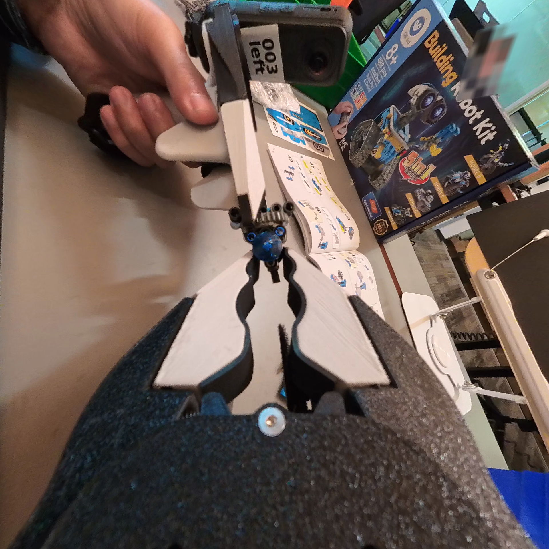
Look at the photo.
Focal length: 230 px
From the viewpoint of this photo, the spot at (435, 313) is 47.4 centimetres away.
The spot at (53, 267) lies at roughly 15.2 centimetres from the camera.
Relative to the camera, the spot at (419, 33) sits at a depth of 36.8 centimetres.
